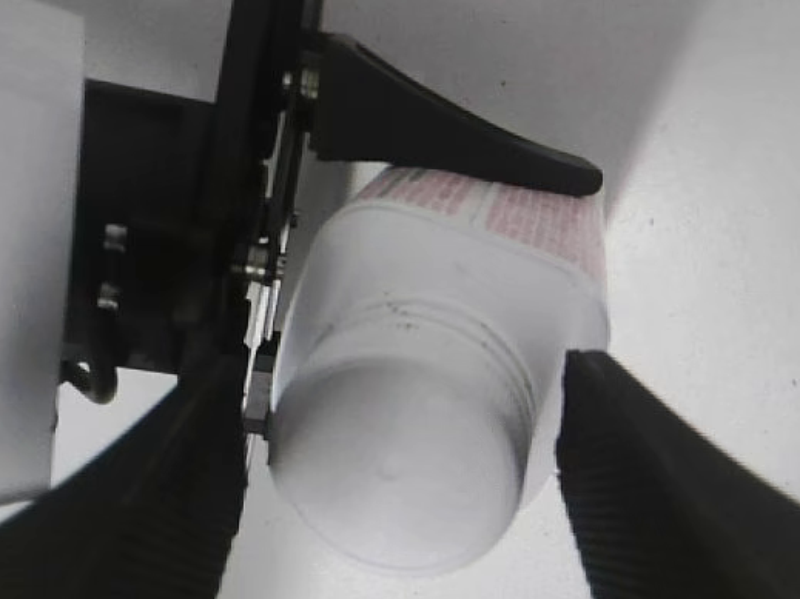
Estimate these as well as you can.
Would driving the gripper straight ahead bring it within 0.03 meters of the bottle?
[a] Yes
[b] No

[a]

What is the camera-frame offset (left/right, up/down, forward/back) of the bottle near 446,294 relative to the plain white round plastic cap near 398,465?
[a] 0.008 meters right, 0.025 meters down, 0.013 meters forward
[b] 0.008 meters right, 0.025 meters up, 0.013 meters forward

[b]

